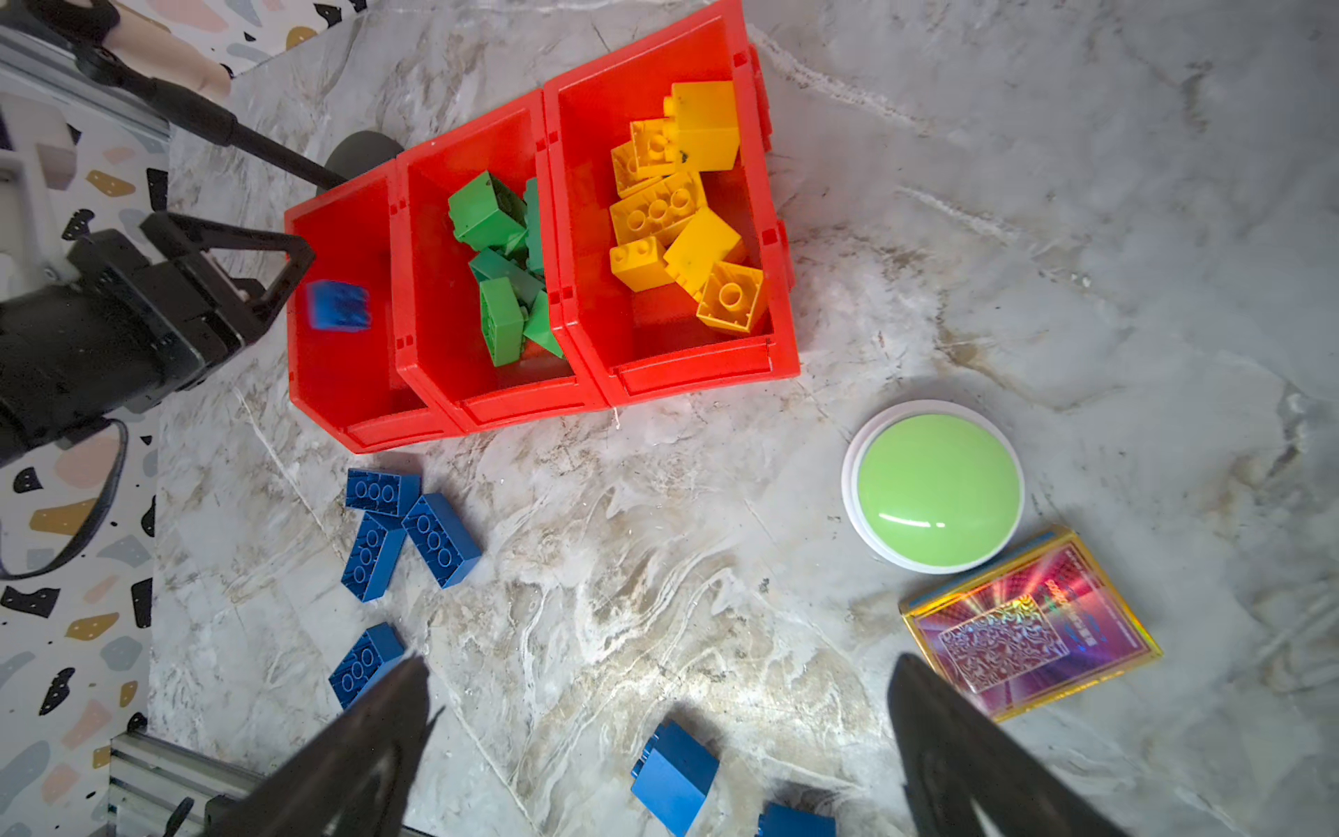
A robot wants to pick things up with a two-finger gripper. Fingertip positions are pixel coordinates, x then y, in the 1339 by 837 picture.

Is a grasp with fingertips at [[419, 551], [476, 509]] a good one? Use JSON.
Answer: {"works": true}

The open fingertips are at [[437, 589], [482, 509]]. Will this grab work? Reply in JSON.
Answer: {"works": true}

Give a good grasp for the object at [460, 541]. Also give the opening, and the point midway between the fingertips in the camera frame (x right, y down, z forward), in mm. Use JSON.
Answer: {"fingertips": [[432, 488], [463, 593]], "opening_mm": 84, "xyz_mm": [-173, 94, 381]}

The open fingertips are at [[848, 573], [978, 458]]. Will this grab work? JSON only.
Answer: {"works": false, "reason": "finger_hits_object"}

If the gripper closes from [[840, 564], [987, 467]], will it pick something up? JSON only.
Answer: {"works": false, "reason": "finger_hits_object"}

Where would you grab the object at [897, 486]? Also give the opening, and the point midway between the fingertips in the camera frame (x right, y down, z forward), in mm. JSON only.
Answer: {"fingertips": [[909, 394], [935, 571]], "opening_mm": 90, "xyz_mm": [143, 34, 256]}

